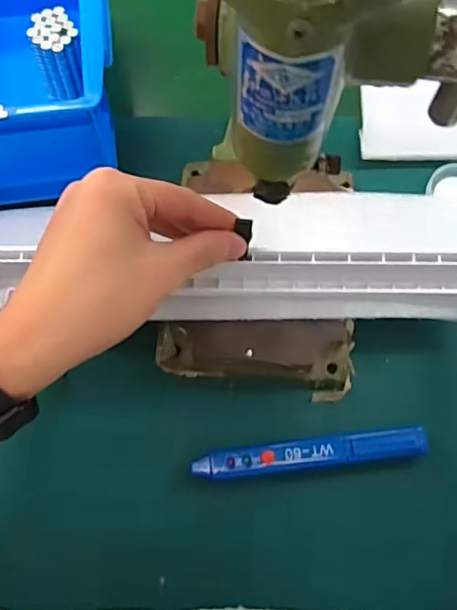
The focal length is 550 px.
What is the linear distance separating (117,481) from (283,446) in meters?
0.108

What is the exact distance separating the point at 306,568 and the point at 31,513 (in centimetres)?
16.9

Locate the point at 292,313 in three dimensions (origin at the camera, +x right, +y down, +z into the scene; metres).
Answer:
(0.039, 0.006, 0.338)

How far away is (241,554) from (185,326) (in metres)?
0.141

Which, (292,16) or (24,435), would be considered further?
(24,435)

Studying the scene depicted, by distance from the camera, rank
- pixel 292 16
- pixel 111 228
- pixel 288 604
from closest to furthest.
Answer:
pixel 292 16
pixel 111 228
pixel 288 604

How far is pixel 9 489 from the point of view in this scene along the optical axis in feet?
1.096

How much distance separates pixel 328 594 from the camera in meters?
0.313

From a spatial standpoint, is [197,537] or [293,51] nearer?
[293,51]

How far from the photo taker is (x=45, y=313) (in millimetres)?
232

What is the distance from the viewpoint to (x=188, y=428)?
1.163ft

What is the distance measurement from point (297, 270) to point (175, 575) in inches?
7.75

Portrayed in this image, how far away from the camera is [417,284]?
33.5 centimetres

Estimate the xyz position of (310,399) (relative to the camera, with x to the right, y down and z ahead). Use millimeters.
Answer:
(53, 62, 360)

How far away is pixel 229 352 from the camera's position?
0.339 m

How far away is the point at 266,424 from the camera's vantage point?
35.9 cm

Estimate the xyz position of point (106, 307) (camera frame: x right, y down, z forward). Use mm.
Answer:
(-55, 1, 249)

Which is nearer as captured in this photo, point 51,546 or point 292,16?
point 292,16

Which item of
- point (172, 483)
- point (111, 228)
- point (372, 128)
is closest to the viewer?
point (111, 228)

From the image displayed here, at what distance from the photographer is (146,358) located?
1.197ft

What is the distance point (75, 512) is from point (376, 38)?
0.983 ft

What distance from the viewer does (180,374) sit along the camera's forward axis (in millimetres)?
364

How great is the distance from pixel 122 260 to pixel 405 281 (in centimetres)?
17.6
